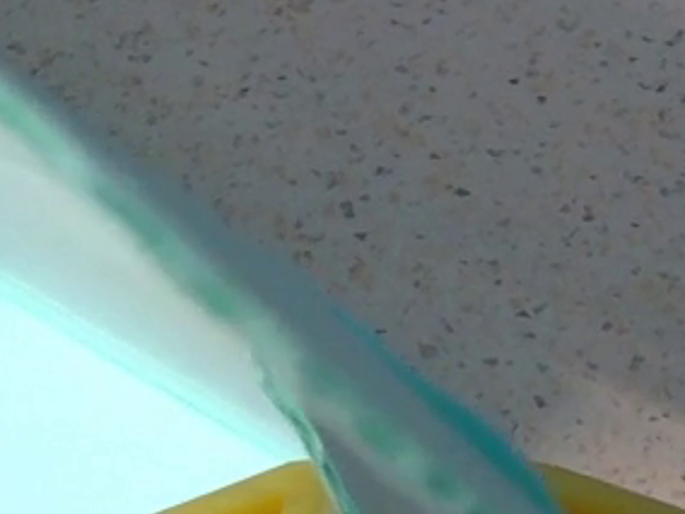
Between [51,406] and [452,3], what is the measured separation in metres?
0.141

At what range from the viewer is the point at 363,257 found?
0.230 m

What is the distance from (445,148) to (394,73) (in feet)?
0.083

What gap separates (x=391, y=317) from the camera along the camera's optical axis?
0.735 feet

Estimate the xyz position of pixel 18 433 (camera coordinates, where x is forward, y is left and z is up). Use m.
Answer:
(0.232, 0.076, -0.041)

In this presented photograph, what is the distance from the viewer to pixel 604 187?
22.2 cm

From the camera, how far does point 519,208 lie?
0.737 feet

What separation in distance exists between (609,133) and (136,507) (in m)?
0.140

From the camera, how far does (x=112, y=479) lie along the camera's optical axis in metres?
0.225

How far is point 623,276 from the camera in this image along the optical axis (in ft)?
0.706

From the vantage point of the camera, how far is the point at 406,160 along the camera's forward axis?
23.4 centimetres

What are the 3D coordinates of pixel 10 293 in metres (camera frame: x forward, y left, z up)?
(0.239, 0.081, -0.008)

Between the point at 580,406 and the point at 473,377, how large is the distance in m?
0.024

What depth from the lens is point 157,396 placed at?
0.750 ft

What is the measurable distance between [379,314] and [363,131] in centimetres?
4.8

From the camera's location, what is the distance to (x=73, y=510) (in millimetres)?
225

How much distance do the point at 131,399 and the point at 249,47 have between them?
9.6cm

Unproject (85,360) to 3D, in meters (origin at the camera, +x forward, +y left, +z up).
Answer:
(0.234, 0.061, -0.024)
